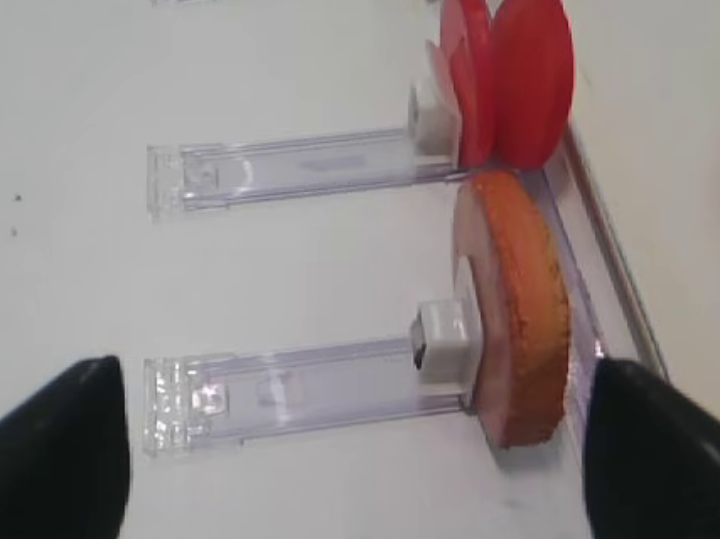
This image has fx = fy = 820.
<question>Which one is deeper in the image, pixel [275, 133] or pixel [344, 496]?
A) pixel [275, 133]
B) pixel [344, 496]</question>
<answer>A</answer>
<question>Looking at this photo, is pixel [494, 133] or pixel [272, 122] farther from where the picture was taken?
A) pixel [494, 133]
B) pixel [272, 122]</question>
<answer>B</answer>
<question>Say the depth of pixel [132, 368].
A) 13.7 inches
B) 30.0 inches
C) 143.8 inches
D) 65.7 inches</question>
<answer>A</answer>
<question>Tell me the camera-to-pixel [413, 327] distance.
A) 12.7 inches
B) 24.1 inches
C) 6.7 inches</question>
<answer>A</answer>
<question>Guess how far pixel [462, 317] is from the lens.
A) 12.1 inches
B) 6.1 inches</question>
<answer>A</answer>
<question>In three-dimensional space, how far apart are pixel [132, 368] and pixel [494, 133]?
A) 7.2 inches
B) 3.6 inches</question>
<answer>A</answer>
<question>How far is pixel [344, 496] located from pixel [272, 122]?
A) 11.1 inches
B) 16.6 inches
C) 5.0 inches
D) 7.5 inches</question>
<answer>D</answer>
